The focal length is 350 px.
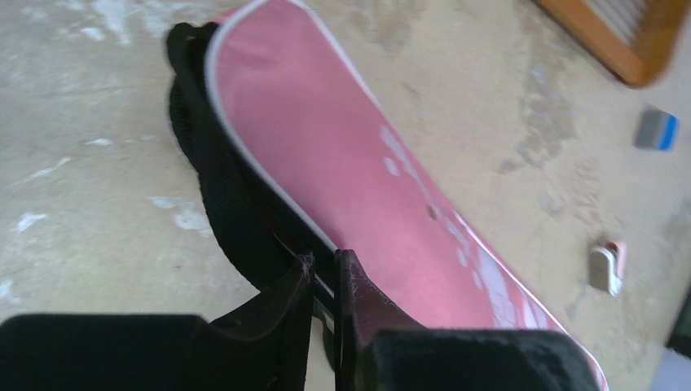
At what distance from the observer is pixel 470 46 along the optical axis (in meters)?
0.276

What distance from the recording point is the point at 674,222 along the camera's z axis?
20.63 inches

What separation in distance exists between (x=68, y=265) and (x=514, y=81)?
34.8cm

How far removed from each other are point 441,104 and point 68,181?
0.245m

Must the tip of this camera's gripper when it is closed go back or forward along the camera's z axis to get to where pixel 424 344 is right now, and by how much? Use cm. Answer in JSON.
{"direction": "back", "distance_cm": 11.5}

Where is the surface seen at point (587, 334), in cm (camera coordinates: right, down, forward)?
(32.3, 18.5, 47.3)

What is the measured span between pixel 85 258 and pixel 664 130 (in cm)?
56.6

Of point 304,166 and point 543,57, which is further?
point 543,57

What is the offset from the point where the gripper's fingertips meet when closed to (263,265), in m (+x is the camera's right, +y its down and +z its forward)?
(-0.032, 0.005, 0.011)

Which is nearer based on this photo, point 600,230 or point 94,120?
point 94,120

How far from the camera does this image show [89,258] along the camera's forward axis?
188mm

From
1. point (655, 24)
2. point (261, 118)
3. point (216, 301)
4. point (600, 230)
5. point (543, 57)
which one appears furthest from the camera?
point (600, 230)

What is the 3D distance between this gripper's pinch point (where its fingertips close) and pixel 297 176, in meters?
0.068

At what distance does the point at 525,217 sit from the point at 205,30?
325 mm

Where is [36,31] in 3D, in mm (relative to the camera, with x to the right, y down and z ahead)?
(-145, -77, 160)

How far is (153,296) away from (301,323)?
15.2 centimetres

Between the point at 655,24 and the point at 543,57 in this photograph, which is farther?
the point at 655,24

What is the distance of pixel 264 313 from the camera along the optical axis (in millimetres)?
84

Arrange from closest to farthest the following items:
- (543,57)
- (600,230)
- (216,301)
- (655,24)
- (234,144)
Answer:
(234,144)
(216,301)
(543,57)
(655,24)
(600,230)

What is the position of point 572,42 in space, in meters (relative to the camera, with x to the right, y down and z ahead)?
(0.212, -0.149, 0.331)

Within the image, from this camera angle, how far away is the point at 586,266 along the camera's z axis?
43.2cm

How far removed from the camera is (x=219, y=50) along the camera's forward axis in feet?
0.584

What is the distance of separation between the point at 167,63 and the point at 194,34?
0.023 metres

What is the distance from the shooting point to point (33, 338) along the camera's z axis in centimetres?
3.2

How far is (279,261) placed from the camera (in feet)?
0.516

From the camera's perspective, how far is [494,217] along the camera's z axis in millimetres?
332

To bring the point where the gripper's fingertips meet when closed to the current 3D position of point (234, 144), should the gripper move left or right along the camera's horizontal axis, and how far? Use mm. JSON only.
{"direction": "left", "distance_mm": 48}
